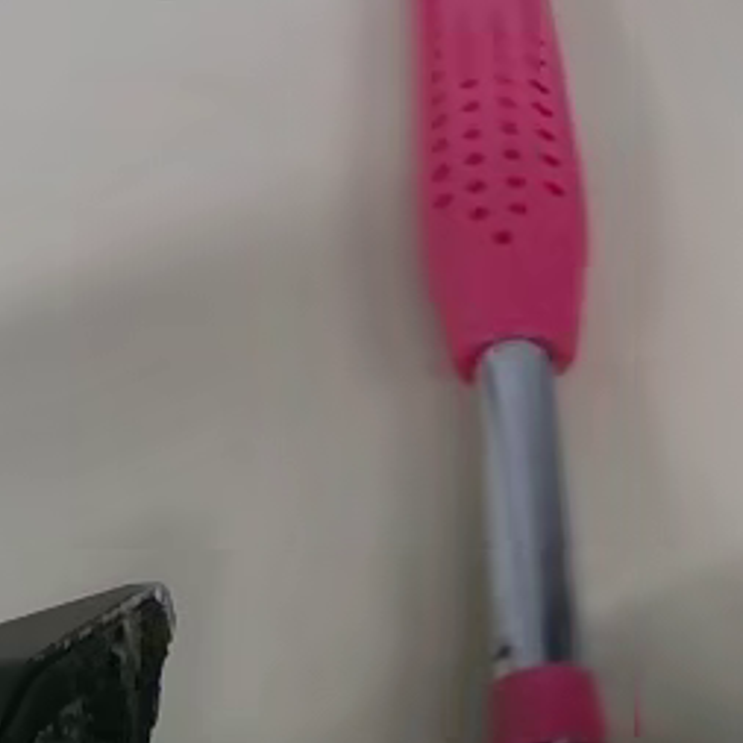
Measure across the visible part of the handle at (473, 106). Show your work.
Physical size ≈ 1.9 cm
Edge pixels: (419, 112), (565, 97)
Apparent size = √((565 - 419)² + (112 - 97)²) = 147 px
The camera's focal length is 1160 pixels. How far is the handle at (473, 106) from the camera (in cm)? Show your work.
Distance from the camera = focal length · physical size / apparent size = 1160 · 1.9 / 147 = 15.0 cm
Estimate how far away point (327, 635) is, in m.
0.122
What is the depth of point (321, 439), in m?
0.136
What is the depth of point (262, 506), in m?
0.131
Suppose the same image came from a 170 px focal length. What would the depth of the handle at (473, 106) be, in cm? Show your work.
Distance from the camera = focal length · physical size / apparent size = 170 · 1.9 / 147 = 2.2 cm
